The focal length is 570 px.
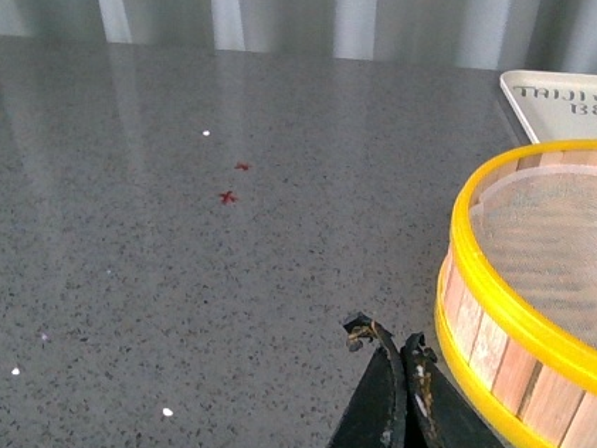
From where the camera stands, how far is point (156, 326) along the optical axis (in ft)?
0.99

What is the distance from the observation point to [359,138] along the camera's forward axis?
505 millimetres

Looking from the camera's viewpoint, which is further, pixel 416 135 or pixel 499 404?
pixel 416 135

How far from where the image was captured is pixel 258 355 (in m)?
0.28

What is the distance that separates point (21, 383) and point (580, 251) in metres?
0.30

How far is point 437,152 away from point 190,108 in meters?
0.24

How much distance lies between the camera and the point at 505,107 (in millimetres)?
580

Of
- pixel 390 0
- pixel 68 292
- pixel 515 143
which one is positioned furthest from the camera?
pixel 390 0

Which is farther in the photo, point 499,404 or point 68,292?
point 68,292

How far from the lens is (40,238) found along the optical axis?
0.37m

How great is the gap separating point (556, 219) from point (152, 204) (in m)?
0.27

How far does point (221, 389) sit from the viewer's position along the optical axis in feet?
0.87

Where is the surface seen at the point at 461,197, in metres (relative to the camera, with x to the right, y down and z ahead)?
(0.086, -0.014, 0.294)

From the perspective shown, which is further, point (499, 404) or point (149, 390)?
point (149, 390)

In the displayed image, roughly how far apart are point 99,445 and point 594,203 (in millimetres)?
315

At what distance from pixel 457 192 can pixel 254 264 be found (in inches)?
6.82

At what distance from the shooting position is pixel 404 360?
9.0 cm

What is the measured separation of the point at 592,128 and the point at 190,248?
413 millimetres

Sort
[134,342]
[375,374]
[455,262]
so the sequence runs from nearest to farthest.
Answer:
[375,374] → [455,262] → [134,342]

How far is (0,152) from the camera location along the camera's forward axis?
1.542 feet

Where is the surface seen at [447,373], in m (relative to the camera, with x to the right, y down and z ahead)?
(0.074, 0.074, 0.273)

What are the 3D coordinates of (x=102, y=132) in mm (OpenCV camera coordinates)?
(-169, -79, 506)

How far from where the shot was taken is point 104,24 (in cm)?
70.8
